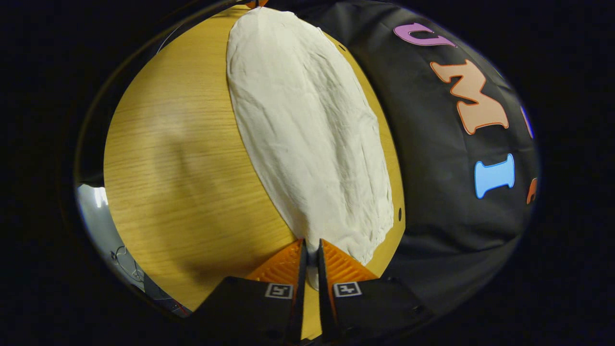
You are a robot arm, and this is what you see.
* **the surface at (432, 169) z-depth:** 20 inches.
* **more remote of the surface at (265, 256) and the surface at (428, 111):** The surface at (428, 111).
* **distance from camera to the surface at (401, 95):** 20 inches.
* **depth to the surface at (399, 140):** 23 inches.
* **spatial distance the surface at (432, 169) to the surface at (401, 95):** 16 inches.
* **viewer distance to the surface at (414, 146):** 21 inches.
